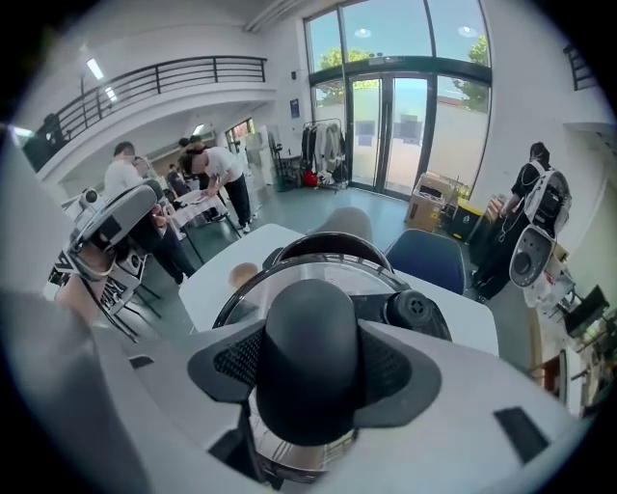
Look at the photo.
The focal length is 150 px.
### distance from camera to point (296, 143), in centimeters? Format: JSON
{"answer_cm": 392.2}

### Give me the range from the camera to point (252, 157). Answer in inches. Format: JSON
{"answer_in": 189.9}

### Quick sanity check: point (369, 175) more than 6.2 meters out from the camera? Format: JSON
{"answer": false}

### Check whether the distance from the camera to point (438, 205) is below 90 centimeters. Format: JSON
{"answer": false}

